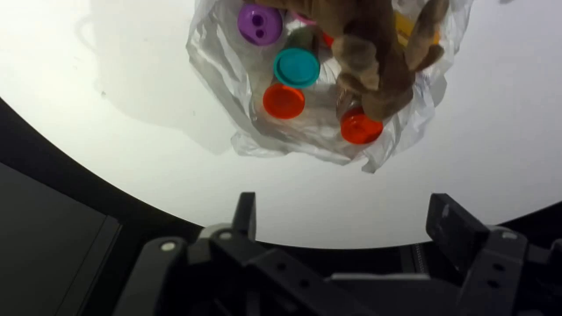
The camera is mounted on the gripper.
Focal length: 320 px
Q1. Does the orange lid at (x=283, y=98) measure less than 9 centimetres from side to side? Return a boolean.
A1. true

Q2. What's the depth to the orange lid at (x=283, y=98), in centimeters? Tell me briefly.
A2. About 38.4 centimetres from the camera.

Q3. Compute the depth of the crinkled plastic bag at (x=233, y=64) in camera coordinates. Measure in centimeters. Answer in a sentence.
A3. The camera is 31.5 centimetres from the crinkled plastic bag at (x=233, y=64).

